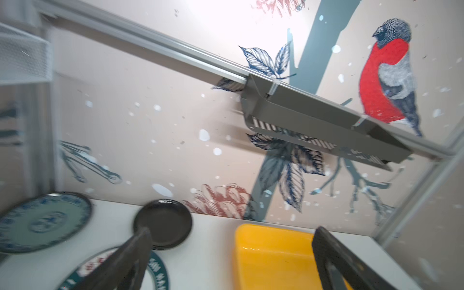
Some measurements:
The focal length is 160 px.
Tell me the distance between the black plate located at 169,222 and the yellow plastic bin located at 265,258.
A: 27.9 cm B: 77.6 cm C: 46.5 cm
A
